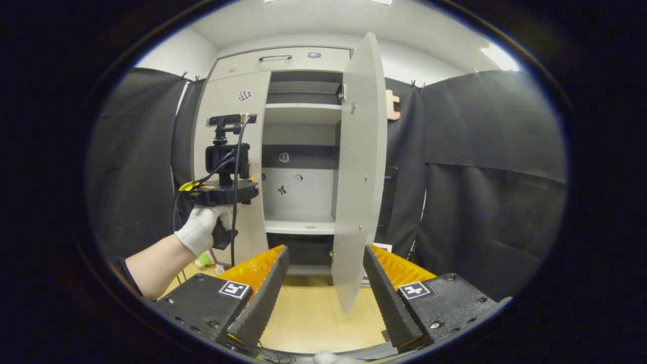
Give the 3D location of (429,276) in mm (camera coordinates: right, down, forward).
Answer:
(71, 69, 76)

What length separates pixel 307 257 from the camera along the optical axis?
27.47 inches

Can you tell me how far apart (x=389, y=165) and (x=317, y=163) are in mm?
538

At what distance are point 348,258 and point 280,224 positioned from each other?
0.360 m

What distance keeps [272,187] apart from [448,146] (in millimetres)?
1123

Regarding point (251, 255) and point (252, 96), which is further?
point (251, 255)

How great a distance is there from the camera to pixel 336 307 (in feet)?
1.563

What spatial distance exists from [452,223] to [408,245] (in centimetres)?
47.0

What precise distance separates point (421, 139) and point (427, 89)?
51.0 cm

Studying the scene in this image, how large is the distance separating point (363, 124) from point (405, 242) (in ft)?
4.180

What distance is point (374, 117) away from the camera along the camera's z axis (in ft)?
0.611

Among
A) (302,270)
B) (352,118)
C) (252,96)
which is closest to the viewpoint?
(352,118)

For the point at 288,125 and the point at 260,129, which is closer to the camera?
the point at 260,129

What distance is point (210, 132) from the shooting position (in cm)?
39.5

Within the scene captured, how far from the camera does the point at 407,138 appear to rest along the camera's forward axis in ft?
3.256

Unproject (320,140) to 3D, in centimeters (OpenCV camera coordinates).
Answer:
(-2.1, -23.9, 72.1)

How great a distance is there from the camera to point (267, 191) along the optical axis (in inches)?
30.33

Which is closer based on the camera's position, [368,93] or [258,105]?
[368,93]

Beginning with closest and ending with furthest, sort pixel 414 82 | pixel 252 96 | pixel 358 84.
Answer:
pixel 358 84
pixel 252 96
pixel 414 82

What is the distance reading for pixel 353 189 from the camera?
31.0 centimetres

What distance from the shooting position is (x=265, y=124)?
0.663m

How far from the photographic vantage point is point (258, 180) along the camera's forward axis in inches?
17.67

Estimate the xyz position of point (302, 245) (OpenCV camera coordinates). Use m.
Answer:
(-0.111, 0.331, 0.741)
